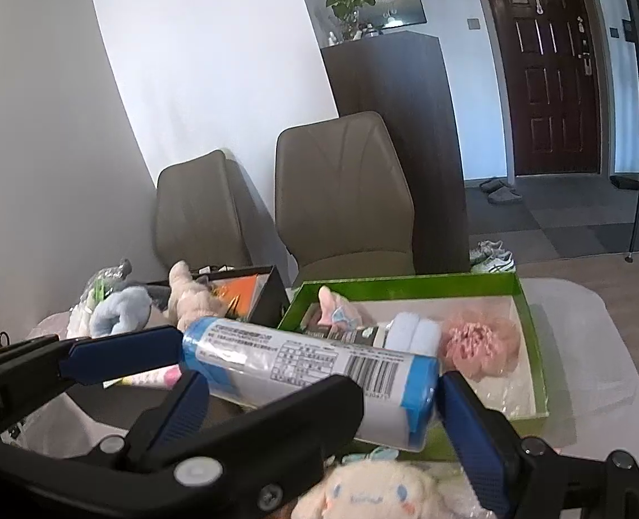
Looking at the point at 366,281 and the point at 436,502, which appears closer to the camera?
the point at 436,502

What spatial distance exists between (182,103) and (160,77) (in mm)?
160

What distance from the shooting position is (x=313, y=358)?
10.7 centimetres

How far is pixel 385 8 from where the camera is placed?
6.226 ft

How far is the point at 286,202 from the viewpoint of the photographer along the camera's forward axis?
115.1cm

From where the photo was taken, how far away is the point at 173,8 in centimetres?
96.2

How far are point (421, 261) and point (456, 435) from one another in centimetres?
131.9

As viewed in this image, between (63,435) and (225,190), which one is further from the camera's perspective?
(225,190)

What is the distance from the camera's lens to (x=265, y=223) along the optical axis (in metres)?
1.40

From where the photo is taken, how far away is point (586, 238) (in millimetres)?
1560

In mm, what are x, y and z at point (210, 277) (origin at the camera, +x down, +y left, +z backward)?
(24, 152, -463)

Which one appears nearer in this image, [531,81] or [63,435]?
[63,435]

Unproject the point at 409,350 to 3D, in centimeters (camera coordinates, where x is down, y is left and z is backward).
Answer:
(9.0, -9.0, -32.7)

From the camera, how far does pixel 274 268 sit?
42.2 cm

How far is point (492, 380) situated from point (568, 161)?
2.90m

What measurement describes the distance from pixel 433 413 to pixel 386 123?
114.2 cm

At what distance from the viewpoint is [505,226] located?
6.199 feet

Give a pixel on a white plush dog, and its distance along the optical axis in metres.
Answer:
[371, 495], 0.213 metres
